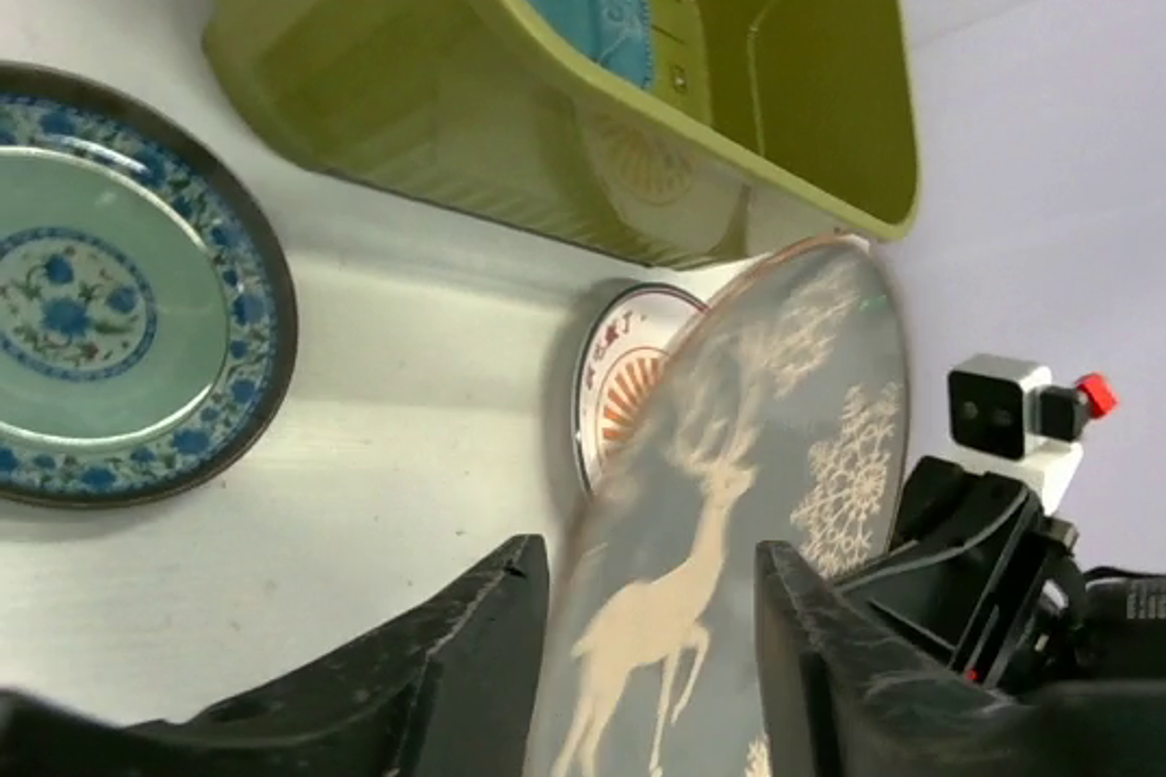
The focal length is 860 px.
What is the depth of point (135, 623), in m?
0.302
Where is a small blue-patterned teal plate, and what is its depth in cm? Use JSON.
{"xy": [146, 296], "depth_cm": 31.4}
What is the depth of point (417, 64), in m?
0.290
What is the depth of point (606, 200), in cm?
40.7
